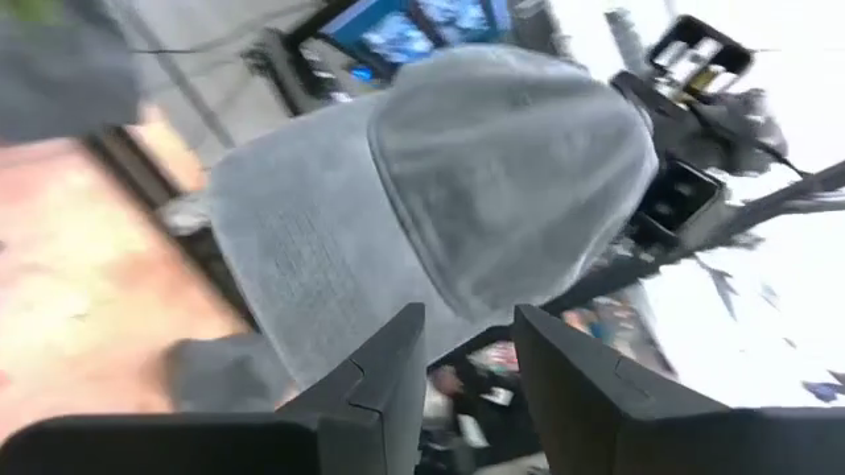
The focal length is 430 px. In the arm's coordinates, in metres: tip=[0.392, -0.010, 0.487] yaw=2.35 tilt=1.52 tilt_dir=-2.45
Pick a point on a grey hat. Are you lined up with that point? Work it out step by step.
Grey hat: pixel (449, 198)
Going straight down, the gripper lands: below the image
Gap right in the image ≈ -0.003 m
Gap up in the image ≈ 0.079 m
Image right, in the arm's axes = (cos(yaw), sin(yaw)) = (cos(2.35), sin(2.35)) = (-0.703, 0.711)
Image up, in the arm's axes = (-sin(yaw), cos(yaw)) = (-0.711, -0.703)
Move = gap right × image right + gap up × image up = -0.003 × (-0.703, 0.711) + 0.079 × (-0.711, -0.703) = (-0.054, -0.058) m
Target = tip + move = (0.392, -0.010) + (-0.054, -0.058) = (0.338, -0.068) m
Distance to move = √((-0.054)² + (-0.058)²) = 0.079 m
Lined up (within 0.02 m)? 0.079 ≥ 0.02, so no
